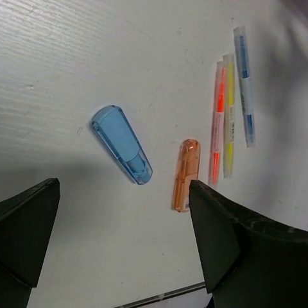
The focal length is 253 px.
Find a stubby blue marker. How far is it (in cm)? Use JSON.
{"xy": [122, 144], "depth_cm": 21.1}
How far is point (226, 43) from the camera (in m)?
0.254
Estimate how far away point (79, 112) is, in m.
0.194
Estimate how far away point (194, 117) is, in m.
0.264
